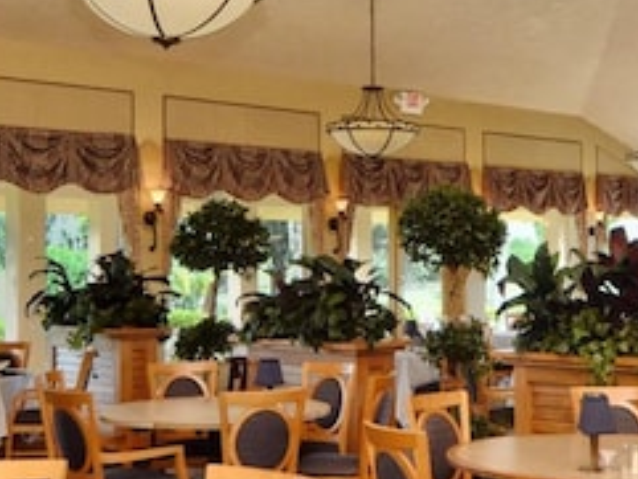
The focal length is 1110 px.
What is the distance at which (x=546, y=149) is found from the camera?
547 inches

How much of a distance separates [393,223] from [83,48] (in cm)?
407

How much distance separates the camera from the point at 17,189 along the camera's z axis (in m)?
11.2

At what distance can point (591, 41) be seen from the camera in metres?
11.7

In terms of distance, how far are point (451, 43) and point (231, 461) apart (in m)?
6.78

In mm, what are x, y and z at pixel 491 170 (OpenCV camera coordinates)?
(2074, -826, 13236)

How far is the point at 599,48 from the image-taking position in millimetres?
11989

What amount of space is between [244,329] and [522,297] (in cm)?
294

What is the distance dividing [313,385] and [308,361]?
18.3 inches

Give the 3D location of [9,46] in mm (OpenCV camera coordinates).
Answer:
(-2691, -1690, 10122)

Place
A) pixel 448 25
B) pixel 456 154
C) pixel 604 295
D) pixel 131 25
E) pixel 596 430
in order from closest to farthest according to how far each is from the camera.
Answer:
pixel 596 430
pixel 131 25
pixel 604 295
pixel 448 25
pixel 456 154

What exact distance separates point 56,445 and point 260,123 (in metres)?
6.20

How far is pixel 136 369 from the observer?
373 inches

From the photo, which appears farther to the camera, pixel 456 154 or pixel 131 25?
pixel 456 154

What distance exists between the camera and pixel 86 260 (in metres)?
12.3

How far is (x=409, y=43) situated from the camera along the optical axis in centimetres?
1099

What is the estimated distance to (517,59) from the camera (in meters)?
11.9

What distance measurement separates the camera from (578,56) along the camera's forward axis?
12.1 metres

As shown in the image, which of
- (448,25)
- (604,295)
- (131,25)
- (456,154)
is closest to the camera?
(131,25)

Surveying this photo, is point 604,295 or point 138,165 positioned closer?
point 604,295

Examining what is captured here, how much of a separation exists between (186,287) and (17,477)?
8.92 meters

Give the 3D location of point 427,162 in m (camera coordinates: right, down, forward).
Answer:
(1.25, -0.87, 12.64)
